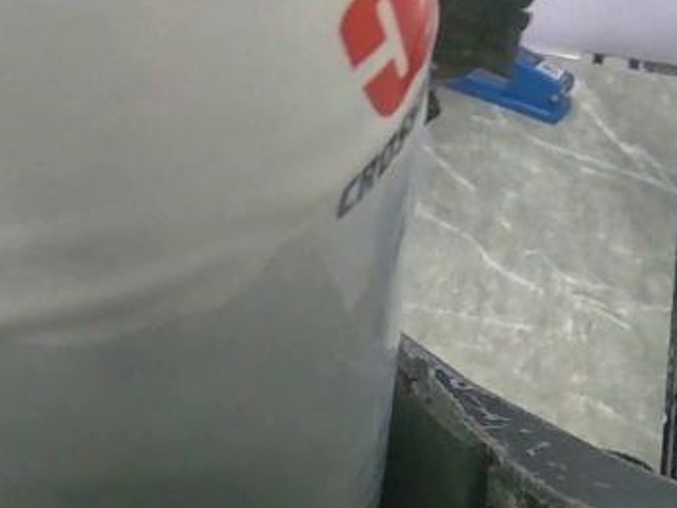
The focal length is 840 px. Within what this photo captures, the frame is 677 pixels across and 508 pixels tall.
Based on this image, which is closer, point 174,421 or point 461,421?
point 174,421

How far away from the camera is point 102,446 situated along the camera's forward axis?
0.231 feet

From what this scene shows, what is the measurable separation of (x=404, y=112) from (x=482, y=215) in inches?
22.30

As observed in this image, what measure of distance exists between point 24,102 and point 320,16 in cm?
2.1

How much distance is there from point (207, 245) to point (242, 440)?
0.94 inches

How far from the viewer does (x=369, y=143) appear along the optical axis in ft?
0.220

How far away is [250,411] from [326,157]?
0.025 m

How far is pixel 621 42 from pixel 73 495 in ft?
2.626

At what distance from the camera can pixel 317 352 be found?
3.03 inches

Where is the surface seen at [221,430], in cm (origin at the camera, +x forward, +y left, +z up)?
(7.4, 1.1, -1.6)

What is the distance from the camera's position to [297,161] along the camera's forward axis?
0.062 meters

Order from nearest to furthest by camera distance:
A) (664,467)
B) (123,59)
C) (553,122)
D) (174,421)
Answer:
(123,59) → (174,421) → (664,467) → (553,122)

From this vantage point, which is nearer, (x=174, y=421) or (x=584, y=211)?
(x=174, y=421)

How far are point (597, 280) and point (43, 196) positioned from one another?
0.569 meters

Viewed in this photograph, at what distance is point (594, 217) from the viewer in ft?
2.070

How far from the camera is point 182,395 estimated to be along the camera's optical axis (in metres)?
0.069

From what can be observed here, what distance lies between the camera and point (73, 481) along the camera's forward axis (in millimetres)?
73

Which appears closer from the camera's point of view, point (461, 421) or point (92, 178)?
point (92, 178)

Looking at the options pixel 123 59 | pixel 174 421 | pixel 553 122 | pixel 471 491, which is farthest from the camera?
pixel 553 122

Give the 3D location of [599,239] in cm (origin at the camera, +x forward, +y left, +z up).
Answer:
(61.5, -17.5, 1.1)

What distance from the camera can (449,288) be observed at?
0.579 m

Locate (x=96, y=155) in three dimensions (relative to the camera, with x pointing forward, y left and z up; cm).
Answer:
(5.3, 1.6, 0.6)

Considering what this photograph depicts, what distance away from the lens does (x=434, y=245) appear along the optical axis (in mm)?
608
